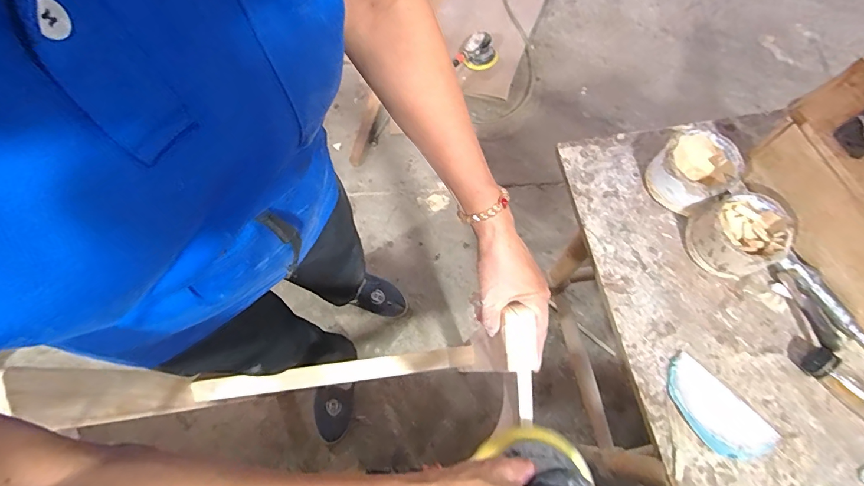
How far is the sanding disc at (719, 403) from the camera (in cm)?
43.7
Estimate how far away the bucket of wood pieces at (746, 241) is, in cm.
48.4
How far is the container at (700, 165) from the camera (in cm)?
51.4
